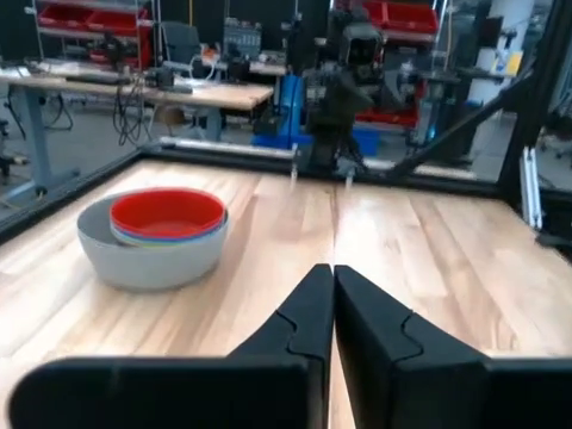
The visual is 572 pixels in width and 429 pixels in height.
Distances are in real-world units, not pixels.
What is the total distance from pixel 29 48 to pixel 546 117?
425.3cm

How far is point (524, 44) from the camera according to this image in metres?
3.486

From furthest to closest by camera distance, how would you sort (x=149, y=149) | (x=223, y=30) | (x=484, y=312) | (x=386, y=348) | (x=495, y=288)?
(x=223, y=30)
(x=149, y=149)
(x=495, y=288)
(x=484, y=312)
(x=386, y=348)

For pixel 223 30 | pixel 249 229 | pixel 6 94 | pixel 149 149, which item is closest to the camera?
pixel 249 229

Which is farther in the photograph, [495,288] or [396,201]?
[396,201]

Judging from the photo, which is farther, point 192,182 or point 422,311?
point 192,182

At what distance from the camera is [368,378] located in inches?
2.85

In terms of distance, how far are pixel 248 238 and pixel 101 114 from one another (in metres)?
4.596

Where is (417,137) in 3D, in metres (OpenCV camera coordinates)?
(1.295, -0.755, 3.749)

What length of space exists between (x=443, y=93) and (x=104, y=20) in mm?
3073

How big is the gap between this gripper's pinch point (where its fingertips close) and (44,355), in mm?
305

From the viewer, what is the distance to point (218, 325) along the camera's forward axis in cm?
35.9

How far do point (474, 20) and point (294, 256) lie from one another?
3971 mm

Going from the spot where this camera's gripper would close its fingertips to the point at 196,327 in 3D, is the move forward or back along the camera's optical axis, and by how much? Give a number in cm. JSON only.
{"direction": "forward", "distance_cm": 24.8}

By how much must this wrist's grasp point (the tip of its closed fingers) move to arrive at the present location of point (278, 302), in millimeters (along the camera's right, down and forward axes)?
(-22, 71, 291)

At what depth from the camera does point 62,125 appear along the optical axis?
3.885 metres

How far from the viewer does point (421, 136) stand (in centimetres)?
372.3

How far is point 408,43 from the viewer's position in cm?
357.1

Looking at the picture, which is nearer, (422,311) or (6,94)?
(422,311)

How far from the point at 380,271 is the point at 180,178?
411 mm

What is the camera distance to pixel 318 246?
0.515 m

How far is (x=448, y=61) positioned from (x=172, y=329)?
400.0 centimetres

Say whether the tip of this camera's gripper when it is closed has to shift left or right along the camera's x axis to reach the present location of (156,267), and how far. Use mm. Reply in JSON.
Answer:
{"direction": "left", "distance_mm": 138}

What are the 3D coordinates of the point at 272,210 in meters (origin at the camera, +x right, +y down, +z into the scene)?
(-0.021, -0.006, 0.609)

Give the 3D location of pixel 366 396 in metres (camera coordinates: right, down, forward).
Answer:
(0.016, 0.035, 0.074)

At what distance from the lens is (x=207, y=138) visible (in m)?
2.379

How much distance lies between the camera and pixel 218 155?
814mm
